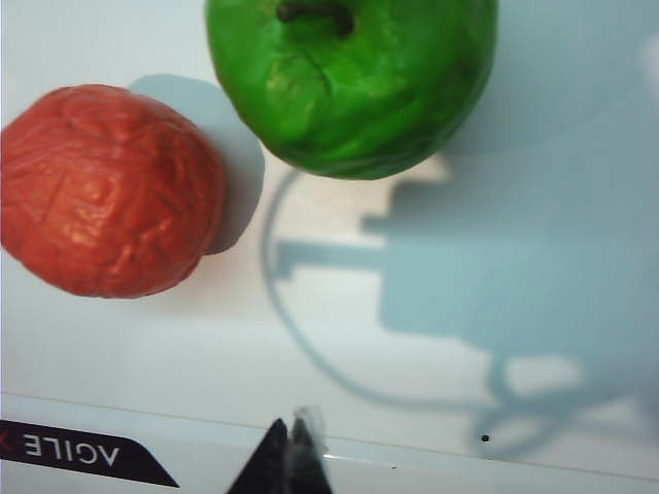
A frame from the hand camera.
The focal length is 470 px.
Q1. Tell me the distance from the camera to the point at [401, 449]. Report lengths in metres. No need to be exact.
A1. 0.22 m.

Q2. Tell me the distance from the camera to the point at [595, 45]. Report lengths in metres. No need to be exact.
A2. 0.16 m.

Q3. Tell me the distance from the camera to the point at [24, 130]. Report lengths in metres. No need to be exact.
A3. 0.14 m.

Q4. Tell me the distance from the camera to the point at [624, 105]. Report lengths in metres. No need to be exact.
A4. 0.16 m.

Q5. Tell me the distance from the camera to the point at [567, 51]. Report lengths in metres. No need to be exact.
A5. 0.16 m.

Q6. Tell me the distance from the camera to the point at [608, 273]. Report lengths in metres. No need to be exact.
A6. 0.18 m.

